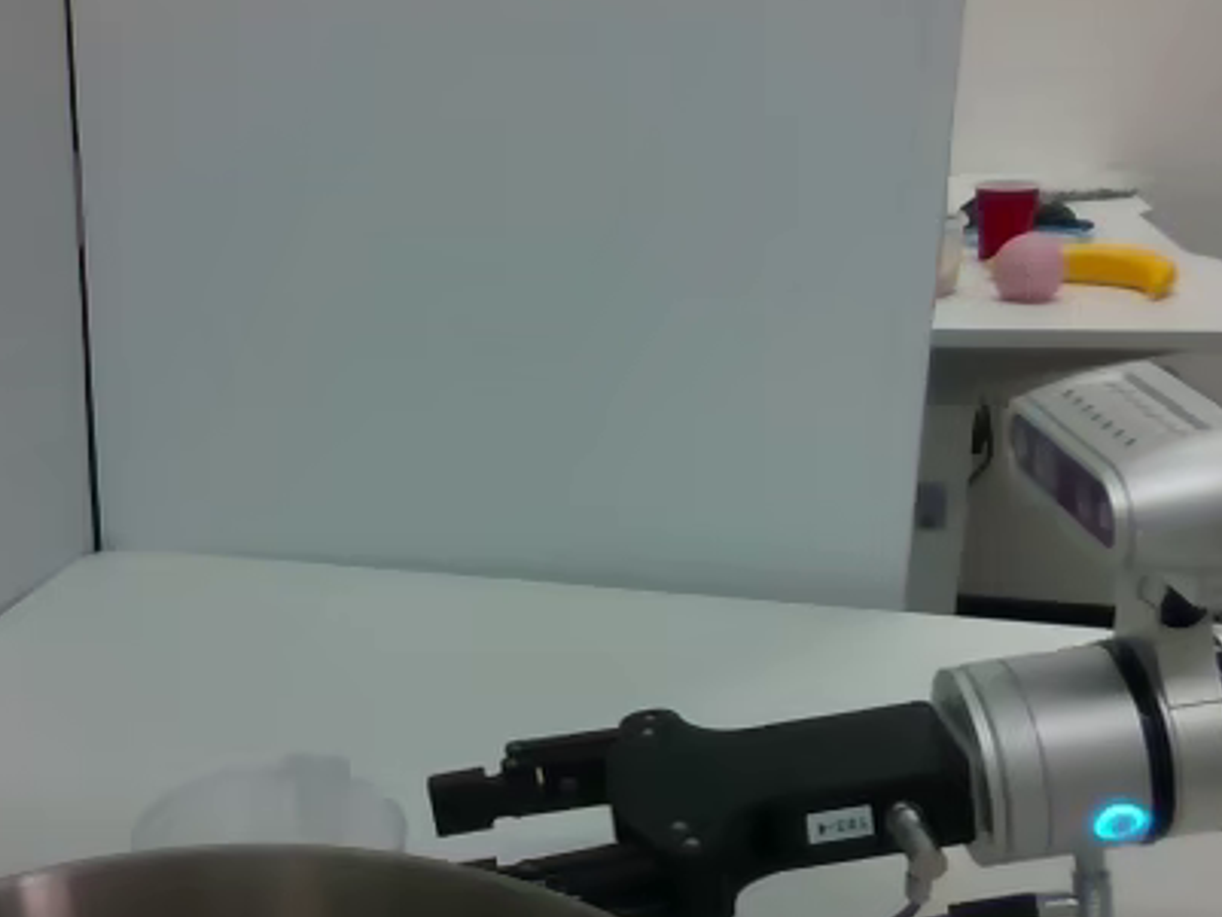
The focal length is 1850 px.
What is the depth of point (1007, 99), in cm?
242.2
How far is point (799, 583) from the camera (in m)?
0.862
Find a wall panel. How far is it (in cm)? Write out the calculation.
Location: (501, 193)
Edge pixels: (86, 216), (940, 216)
Apparent span = 940 − 86 = 854 px
Actual span ≈ 38.8 cm
Depth = focal length × actual span ÷ apparent span = 1850 × 38.8 ÷ 854 = 84.1 cm
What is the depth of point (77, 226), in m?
0.887
